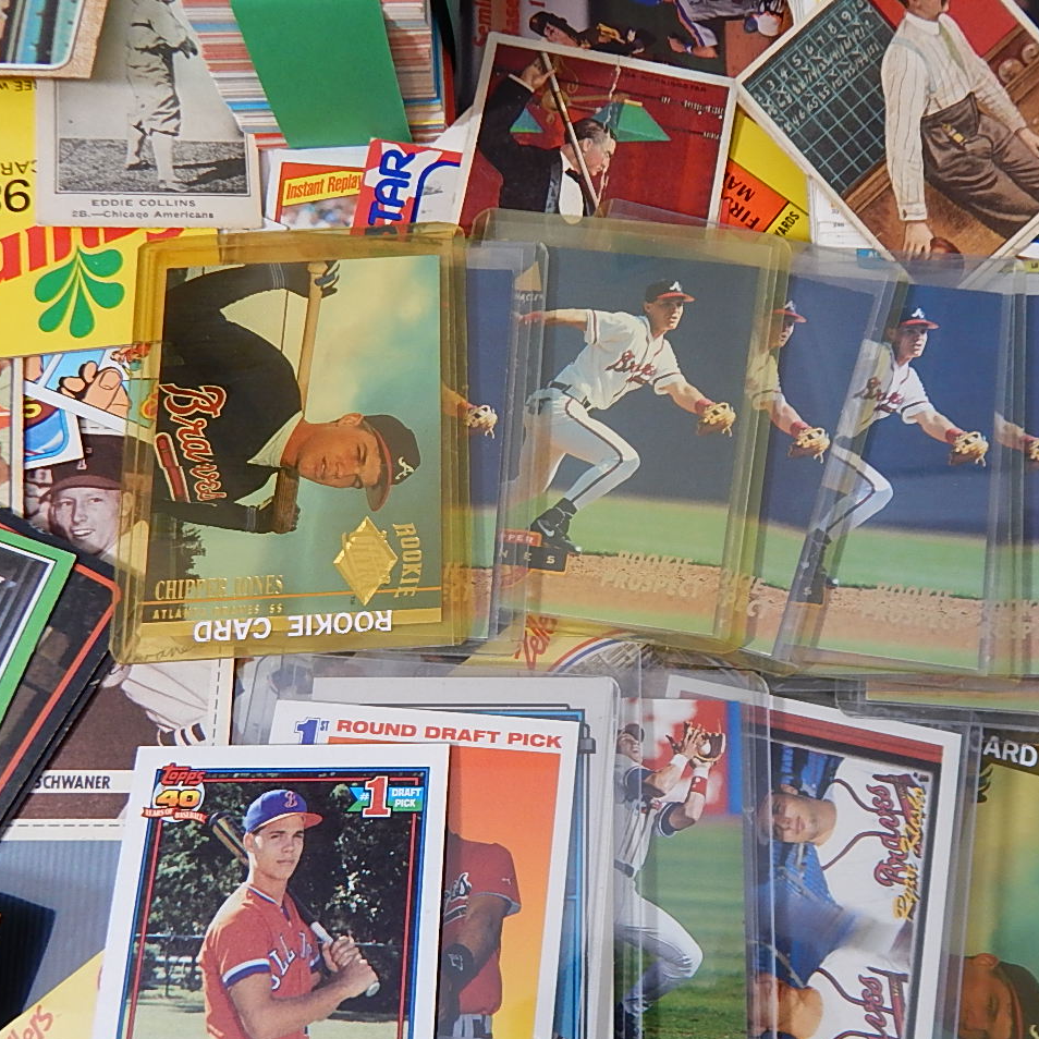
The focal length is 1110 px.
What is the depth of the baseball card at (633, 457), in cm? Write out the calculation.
Endpoints: (633, 220), (633, 636)
Actual span ≈ 9.4 cm
Span in the image = 636 - 220 = 416 px
Distance from the camera = focal length * actual span / span in the image = 1110 * 9.4 / 416 = 25.1 cm
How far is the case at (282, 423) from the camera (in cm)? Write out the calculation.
Endpoints: (304, 233), (304, 651)
Actual span ≈ 9.4 cm
Span in the image = 651 - 233 = 418 px
Distance from the camera = focal length * actual span / span in the image = 1110 * 9.4 / 418 = 25.0 cm
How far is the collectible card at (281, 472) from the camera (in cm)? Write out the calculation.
Endpoints: (302, 232), (302, 653)
Actual span ≈ 9.5 cm
Span in the image = 653 - 232 = 421 px
Distance from the camera = focal length * actual span / span in the image = 1110 * 9.5 / 421 = 25.0 cm
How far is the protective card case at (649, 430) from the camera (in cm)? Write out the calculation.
Endpoints: (630, 221), (630, 635)
Actual span ≈ 9.3 cm
Span in the image = 635 - 221 = 414 px
Distance from the camera = focal length * actual span / span in the image = 1110 * 9.3 / 414 = 24.9 cm
